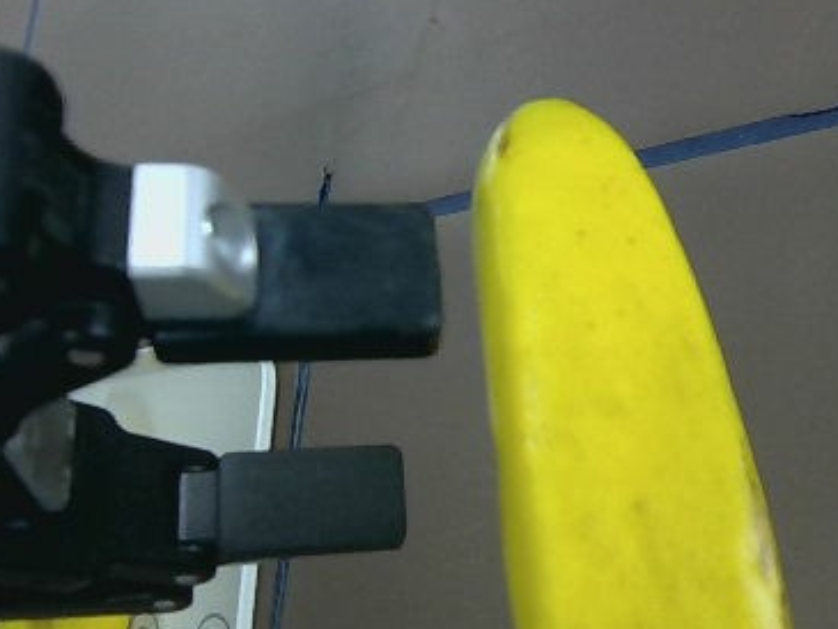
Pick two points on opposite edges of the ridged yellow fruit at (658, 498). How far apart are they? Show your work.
Physical size ~ 3.0 cm
Endpoints: (503, 523), (759, 482)
Size in pixels = sqrt((759 - 503)**2 + (523 - 482)**2) = 259 px
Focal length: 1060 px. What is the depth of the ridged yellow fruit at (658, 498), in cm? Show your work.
Depth = focal length * physical size / size in pixels = 1060 * 3.0 / 259 = 12.3 cm
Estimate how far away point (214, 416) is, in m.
0.612
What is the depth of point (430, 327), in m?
0.186
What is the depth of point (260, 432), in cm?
57.7
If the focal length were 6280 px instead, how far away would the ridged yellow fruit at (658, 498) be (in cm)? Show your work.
Depth = focal length * physical size / size in pixels = 6280 * 3.0 / 259 = 72.7 cm
